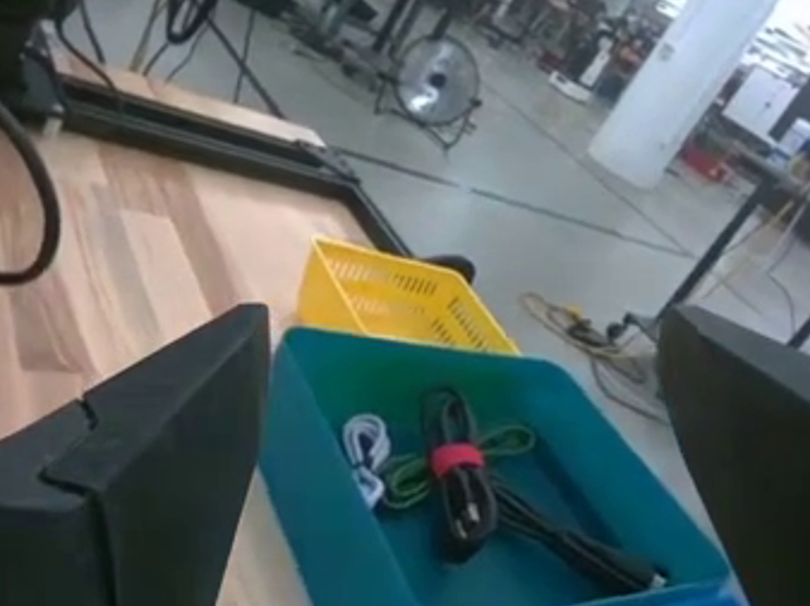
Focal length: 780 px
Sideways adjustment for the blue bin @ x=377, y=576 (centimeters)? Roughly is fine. left by 2
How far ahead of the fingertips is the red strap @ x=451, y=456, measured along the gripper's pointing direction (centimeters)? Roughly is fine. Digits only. 29
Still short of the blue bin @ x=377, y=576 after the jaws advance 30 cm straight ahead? No
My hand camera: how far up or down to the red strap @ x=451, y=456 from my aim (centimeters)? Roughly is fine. down by 25
